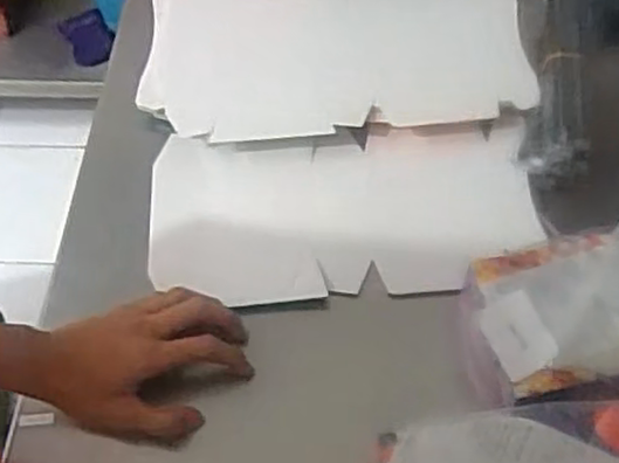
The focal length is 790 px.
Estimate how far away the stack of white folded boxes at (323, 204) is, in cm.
66.1
